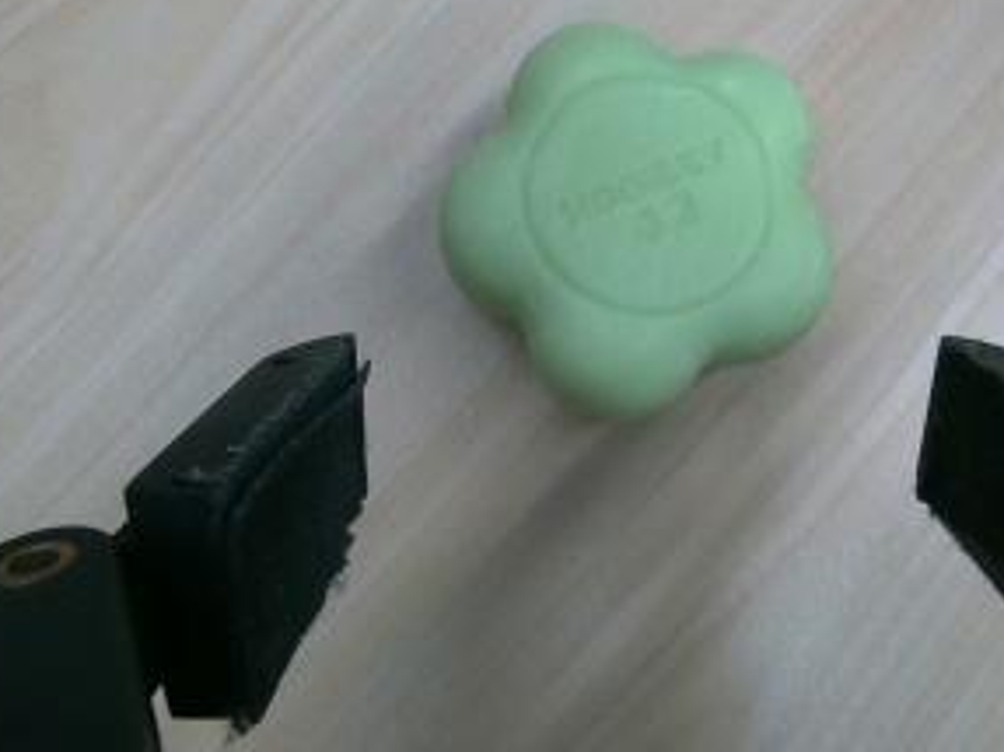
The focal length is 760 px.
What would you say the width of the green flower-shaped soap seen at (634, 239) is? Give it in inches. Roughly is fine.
Somewhere near 2 inches.
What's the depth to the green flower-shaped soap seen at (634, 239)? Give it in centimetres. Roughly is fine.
Depth: 12 centimetres.
